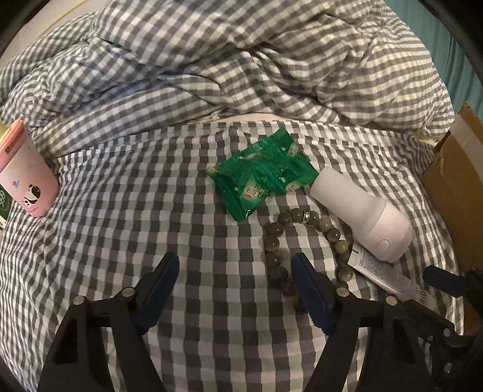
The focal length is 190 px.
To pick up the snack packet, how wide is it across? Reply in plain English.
In reality, the snack packet is 7.6 cm wide.
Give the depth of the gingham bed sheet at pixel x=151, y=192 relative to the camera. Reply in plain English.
From the lens, the gingham bed sheet is about 16.1 cm away.
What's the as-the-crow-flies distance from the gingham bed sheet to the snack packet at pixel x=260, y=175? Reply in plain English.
distance from the gingham bed sheet to the snack packet is roughly 9.9 cm
